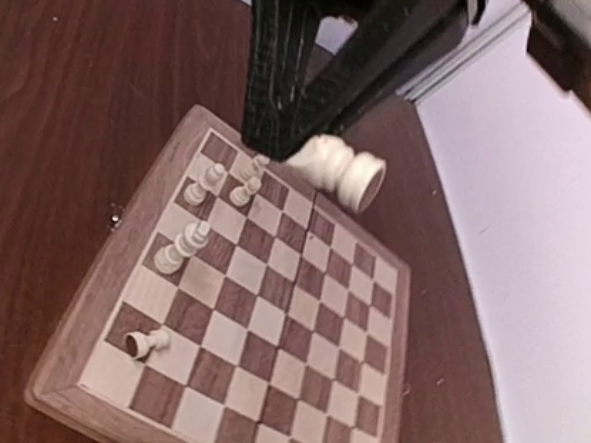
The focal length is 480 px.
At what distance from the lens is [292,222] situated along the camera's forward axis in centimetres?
42.8

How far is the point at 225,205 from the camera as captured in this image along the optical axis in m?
0.384

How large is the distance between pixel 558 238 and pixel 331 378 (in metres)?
0.424

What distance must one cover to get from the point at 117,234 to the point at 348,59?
0.751 feet

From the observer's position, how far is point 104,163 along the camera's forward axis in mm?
354

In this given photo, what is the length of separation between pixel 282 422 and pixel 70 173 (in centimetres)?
23.7

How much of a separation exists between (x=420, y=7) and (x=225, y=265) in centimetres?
26.8

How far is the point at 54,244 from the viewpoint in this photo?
0.297m

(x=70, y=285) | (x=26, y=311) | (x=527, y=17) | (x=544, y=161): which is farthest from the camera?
(x=527, y=17)

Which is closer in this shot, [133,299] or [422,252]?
[133,299]

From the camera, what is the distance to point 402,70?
14.7cm

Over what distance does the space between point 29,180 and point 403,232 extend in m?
0.442

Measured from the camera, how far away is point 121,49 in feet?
1.391

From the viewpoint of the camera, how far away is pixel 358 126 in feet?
2.150

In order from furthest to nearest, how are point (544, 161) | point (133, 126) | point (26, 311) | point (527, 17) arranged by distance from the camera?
point (527, 17) → point (544, 161) → point (133, 126) → point (26, 311)

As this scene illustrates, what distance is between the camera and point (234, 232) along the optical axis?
37.6 centimetres

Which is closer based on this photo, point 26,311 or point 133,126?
point 26,311

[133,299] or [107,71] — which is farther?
[107,71]

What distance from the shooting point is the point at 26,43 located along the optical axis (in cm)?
34.9

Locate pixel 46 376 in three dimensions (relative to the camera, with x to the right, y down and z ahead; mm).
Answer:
(-137, 86, 233)

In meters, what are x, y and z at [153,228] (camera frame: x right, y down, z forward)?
(-0.100, 0.005, 0.329)

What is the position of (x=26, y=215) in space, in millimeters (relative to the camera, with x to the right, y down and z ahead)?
(-181, -4, 290)

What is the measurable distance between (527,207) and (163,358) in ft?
1.880
